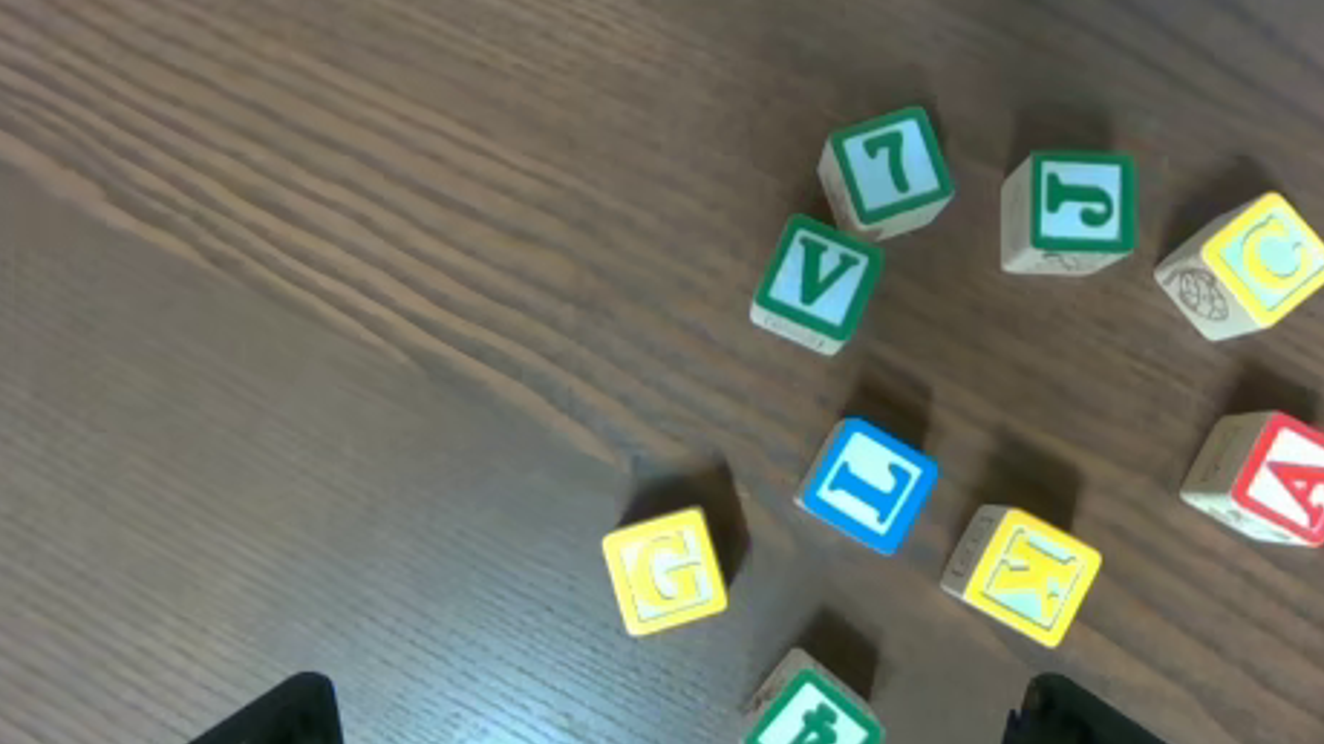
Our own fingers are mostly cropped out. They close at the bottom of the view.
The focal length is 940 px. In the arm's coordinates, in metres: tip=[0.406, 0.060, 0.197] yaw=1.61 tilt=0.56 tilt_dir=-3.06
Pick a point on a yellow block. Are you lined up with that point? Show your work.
Yellow block: at (656, 552)
Spot straight below the gripper: (679, 582)
Error right in the picture ≈ -0.007 m
Error up in the picture ≈ 0.008 m
Picture right, in the arm's axes = (cos(yaw), sin(yaw)) = (cos(1.61), sin(1.61)) = (-0.039, 0.999)
Picture up, in the arm's axes = (-sin(yaw), cos(yaw)) = (-0.999, -0.039)
Move = error right * picture right + error up * picture up = -0.007 * (-0.039, 0.999) + 0.008 * (-0.999, -0.039) = (-0.008, -0.007) m
New position = tip + move = (0.406, 0.060) + (-0.008, -0.007) = (0.398, 0.053) m
Length of the move = sqrt((-0.008)^2 + (-0.007)^2) = 0.011 m
Lined up (within 0.02 m)? 0.011 < 0.02, so yes
